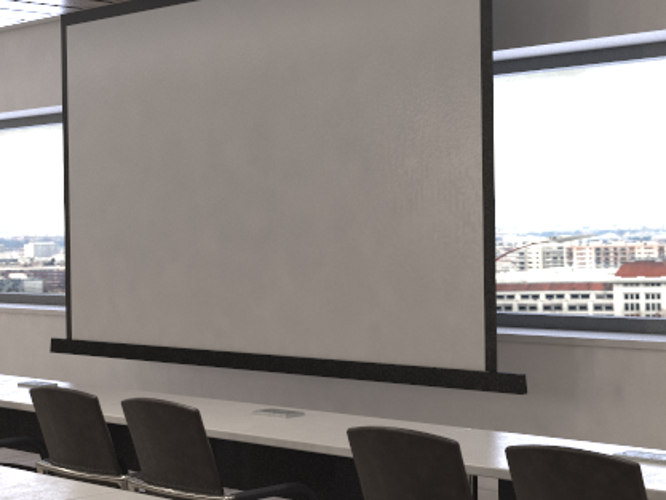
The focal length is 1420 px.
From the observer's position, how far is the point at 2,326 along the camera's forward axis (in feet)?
33.6

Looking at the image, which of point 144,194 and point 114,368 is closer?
point 144,194

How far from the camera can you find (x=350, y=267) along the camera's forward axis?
703 centimetres

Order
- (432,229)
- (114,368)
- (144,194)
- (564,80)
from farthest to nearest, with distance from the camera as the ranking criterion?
(114,368), (144,194), (564,80), (432,229)

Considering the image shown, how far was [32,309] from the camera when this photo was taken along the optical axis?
997cm

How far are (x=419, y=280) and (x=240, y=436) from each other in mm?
2174

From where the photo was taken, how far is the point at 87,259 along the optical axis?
850cm

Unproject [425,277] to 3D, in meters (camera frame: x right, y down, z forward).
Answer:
(0.43, 0.13, 6.71)

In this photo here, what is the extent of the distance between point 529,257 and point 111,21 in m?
2.82

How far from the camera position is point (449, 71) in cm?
659

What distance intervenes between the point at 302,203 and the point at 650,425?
2020mm

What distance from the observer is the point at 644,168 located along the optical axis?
7.12 metres

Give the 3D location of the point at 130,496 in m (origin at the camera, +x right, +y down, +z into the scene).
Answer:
(-0.52, 0.63, 3.63)

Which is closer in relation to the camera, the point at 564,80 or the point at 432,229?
the point at 432,229

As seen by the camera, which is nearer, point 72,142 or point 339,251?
point 339,251

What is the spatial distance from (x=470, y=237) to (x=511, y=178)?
1.22m

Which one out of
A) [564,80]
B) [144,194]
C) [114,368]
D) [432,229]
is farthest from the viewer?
[114,368]

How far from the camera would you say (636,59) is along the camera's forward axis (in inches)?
279

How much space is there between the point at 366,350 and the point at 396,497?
316 centimetres

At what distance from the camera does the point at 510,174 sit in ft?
25.1

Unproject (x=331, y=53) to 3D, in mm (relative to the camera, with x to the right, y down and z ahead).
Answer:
(-11, -982, 7092)

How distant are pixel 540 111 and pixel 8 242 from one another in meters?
5.00

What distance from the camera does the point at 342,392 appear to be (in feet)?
26.1
